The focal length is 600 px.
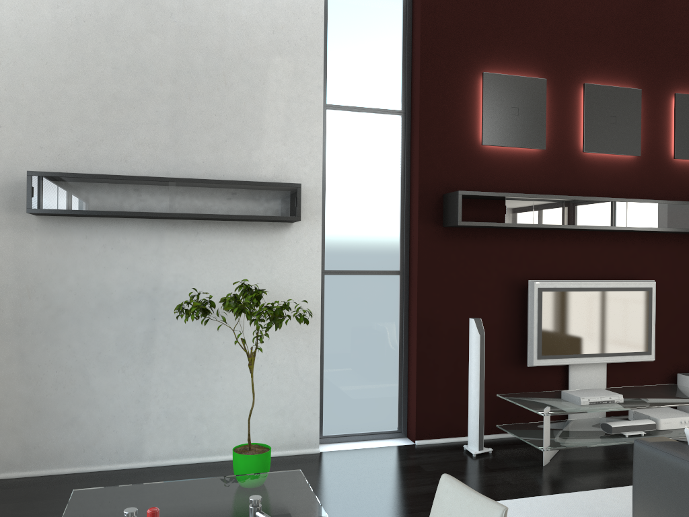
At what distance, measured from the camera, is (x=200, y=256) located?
16.0ft

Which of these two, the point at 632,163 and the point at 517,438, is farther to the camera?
the point at 632,163

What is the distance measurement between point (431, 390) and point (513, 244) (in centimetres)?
158

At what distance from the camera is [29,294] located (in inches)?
179

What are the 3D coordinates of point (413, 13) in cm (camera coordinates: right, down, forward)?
(64, -229, 558)

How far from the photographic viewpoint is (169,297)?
4.82 metres

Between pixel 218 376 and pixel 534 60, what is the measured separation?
4148 mm

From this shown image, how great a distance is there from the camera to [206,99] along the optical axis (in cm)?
490

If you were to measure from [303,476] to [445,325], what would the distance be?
3129mm

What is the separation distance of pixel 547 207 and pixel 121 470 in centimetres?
426

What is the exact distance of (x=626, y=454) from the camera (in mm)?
5214

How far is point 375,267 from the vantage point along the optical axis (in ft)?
18.2

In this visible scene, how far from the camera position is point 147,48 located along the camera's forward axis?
4.76 metres

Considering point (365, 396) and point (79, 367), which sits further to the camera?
point (365, 396)

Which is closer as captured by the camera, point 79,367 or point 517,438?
point 79,367

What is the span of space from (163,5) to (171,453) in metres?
3.61

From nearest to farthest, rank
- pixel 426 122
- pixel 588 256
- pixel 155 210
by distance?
1. pixel 155 210
2. pixel 426 122
3. pixel 588 256

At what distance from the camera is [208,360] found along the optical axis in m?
4.91

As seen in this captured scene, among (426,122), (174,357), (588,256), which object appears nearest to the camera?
(174,357)

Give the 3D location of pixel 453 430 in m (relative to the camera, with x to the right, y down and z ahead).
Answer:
(1.01, 1.59, 5.53)

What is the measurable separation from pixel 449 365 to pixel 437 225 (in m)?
1.29

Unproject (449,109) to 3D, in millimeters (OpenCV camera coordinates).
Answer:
(964, -1374, 5500)

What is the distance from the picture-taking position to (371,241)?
5.52 m
